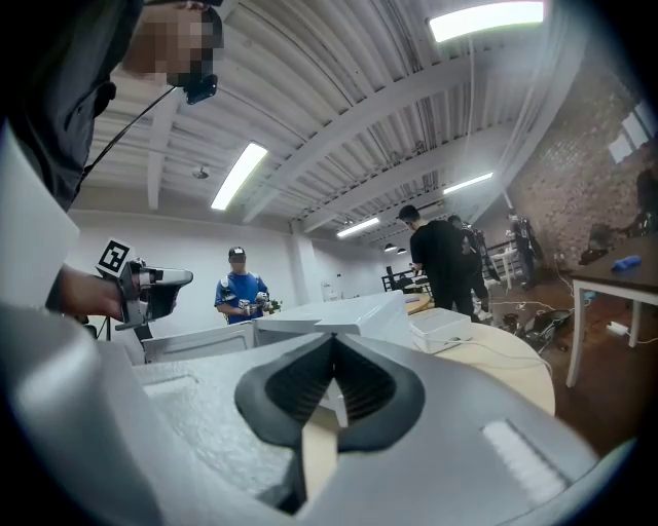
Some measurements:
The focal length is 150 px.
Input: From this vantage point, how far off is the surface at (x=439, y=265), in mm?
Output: 1105 mm
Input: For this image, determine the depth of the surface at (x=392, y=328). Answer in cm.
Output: 29.5 cm
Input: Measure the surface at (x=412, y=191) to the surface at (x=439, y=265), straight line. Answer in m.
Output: 3.186 m
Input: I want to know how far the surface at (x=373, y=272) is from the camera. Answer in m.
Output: 5.494 m
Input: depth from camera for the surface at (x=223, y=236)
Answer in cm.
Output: 245.6 cm
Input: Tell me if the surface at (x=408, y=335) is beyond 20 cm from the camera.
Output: Yep
